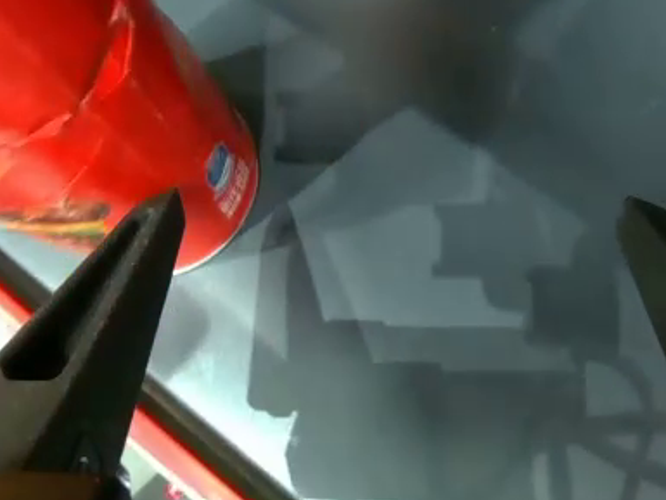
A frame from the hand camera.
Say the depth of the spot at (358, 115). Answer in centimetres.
20.3
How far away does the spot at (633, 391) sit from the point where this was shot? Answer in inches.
6.8
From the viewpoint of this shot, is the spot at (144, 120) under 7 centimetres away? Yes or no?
No.
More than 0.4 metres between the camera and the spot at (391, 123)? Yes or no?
No.
